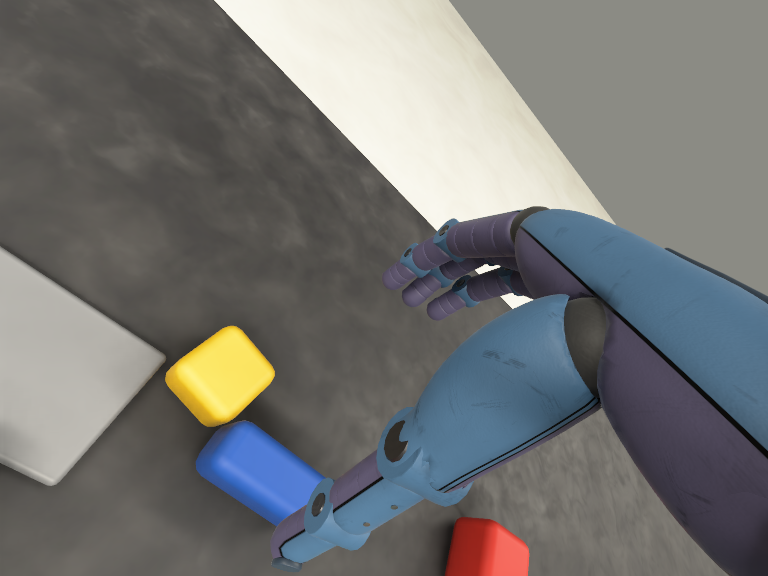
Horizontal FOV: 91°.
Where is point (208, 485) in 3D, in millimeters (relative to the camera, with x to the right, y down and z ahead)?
(-120, 135, 256)

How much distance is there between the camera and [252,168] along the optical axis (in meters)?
0.376

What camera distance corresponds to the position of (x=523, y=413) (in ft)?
0.269

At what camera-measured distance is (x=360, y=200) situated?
1.518 feet

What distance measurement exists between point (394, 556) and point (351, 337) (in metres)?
0.194

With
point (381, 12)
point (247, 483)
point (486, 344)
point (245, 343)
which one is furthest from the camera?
point (381, 12)

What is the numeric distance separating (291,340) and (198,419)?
0.099 m

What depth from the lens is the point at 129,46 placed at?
33.8 centimetres

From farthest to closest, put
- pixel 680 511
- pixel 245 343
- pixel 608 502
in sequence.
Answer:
pixel 608 502 > pixel 245 343 > pixel 680 511

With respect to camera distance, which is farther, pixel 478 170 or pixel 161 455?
pixel 478 170

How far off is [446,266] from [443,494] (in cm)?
13.2

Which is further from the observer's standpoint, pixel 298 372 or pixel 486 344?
pixel 298 372

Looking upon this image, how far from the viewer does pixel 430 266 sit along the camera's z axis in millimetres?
199

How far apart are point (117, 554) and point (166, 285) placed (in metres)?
0.170

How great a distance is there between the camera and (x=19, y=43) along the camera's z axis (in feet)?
0.922

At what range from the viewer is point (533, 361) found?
0.080 m

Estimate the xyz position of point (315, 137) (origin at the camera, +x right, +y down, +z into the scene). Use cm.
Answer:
(-8.2, -18.1, 45.2)

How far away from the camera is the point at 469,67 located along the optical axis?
315.6 cm

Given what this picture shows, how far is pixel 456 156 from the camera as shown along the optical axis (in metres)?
2.411

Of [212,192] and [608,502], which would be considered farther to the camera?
[608,502]

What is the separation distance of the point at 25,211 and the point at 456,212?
2053mm

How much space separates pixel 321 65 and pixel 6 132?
1.866 metres

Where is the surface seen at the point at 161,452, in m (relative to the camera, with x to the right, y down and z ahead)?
(-0.146, 0.108, 0.246)
